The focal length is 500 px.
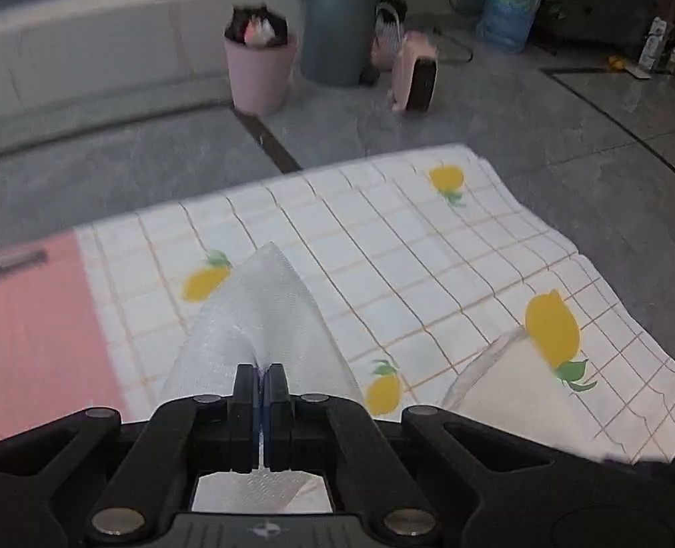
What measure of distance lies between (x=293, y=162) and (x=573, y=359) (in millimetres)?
987

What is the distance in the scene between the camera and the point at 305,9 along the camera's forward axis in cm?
154.5

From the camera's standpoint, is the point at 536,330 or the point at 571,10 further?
the point at 571,10

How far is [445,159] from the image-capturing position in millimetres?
648

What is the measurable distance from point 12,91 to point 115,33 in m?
0.374

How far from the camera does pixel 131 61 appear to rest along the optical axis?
1.380 m

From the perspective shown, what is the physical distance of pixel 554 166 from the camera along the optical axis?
1.540 m

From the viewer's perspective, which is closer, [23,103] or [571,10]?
[23,103]

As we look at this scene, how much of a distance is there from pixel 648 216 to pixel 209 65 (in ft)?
5.211

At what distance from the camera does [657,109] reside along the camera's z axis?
224.0cm

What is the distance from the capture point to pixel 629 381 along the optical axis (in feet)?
1.472

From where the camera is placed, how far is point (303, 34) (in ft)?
5.183

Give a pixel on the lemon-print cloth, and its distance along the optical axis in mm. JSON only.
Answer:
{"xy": [431, 240], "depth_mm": 535}

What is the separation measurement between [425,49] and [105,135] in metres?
1.014

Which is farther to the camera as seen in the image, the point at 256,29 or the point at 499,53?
the point at 499,53

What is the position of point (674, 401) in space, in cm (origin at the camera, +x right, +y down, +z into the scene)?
(37.0, 13.8, 43.5)

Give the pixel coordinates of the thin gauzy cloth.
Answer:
(264, 313)

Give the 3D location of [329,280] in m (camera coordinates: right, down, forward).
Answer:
(-0.007, 0.006, 0.477)

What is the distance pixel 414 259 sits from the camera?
1.674 ft
